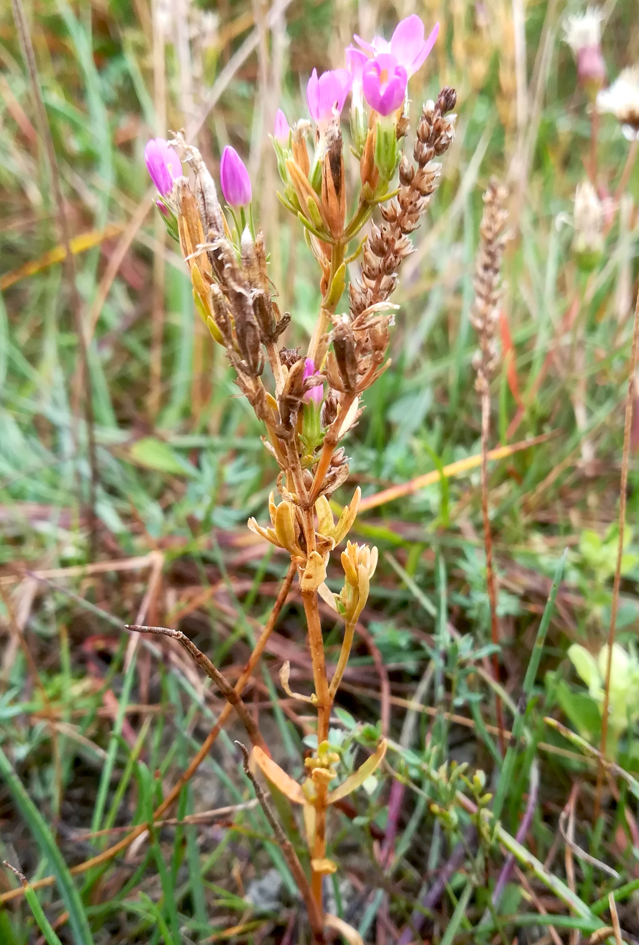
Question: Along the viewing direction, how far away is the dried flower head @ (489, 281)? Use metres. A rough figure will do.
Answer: The z-distance from the camera to the dried flower head @ (489, 281) is 0.16 metres.

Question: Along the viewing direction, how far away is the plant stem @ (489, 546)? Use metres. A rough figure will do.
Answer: The z-distance from the camera to the plant stem @ (489, 546) is 0.16 metres.

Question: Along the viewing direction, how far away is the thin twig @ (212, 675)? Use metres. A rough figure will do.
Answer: The z-distance from the camera to the thin twig @ (212, 675) is 0.11 metres.

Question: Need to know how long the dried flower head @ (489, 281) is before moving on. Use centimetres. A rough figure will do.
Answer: The maximum extent of the dried flower head @ (489, 281) is roughly 5 centimetres.

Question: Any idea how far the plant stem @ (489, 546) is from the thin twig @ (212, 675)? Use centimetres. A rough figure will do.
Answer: In the real scene, the plant stem @ (489, 546) and the thin twig @ (212, 675) are separated by 8 centimetres, point to point.

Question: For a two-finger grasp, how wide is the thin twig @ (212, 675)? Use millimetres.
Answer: Measured across, the thin twig @ (212, 675) comes to 2 millimetres.

